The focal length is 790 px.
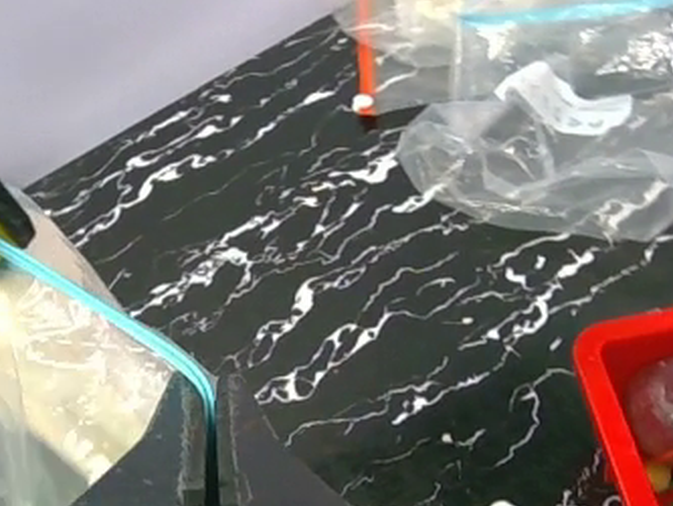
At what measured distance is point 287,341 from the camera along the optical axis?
0.58 meters

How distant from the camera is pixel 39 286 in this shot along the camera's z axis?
17.3 centimetres

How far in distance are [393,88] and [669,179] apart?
28.2 cm

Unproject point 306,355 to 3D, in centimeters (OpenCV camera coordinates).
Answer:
(-2.3, 7.3, 57.0)

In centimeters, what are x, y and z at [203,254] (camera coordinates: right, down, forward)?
(-11.3, 0.1, 66.1)

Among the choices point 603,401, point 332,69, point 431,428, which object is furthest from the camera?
point 332,69

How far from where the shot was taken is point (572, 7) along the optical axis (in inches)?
24.36

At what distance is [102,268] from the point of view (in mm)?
679

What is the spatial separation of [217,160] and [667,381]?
446 mm

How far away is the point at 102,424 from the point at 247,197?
1.768 ft

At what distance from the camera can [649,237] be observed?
56.0cm

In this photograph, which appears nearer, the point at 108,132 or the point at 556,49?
the point at 556,49

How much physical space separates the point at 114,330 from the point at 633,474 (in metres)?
0.30

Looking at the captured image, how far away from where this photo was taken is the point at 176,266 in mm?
659

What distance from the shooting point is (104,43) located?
0.79 meters

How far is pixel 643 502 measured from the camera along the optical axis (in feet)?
1.24

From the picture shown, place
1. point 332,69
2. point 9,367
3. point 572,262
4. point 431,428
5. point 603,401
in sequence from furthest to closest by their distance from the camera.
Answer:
point 332,69
point 572,262
point 431,428
point 603,401
point 9,367

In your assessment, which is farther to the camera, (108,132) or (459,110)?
(108,132)

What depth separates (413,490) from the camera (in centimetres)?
48.8

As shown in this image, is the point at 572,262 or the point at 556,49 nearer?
the point at 572,262

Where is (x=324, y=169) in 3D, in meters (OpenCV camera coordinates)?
(-0.012, -0.072, 0.694)

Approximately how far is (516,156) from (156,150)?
1.139ft

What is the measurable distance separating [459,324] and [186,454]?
0.47 metres
